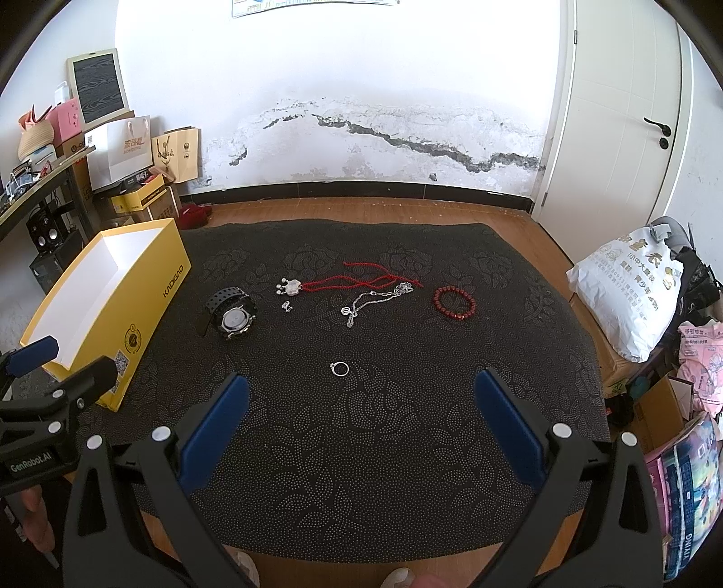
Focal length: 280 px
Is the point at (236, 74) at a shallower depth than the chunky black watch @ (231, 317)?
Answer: no
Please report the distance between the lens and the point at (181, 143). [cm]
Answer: 121.0cm
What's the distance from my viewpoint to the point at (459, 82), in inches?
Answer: 45.6in
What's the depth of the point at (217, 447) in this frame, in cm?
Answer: 7.6cm
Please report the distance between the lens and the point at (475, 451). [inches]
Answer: 9.6in
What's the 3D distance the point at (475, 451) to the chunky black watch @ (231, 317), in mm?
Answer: 339mm
